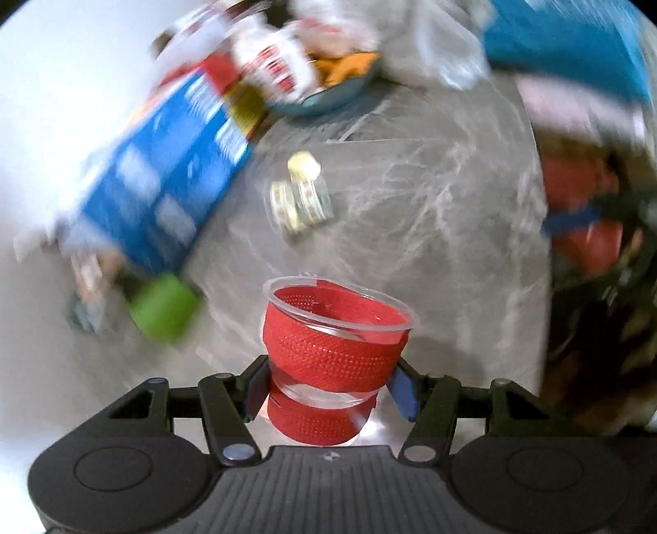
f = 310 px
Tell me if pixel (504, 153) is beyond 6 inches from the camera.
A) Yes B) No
A)
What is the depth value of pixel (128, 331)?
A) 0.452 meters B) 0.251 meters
A)
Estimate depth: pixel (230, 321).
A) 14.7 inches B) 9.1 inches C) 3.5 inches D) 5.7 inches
A)
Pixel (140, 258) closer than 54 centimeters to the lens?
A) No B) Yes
B)
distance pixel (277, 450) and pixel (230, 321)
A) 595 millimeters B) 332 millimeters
B)
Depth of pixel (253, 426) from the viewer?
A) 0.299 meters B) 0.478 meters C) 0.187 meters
A)
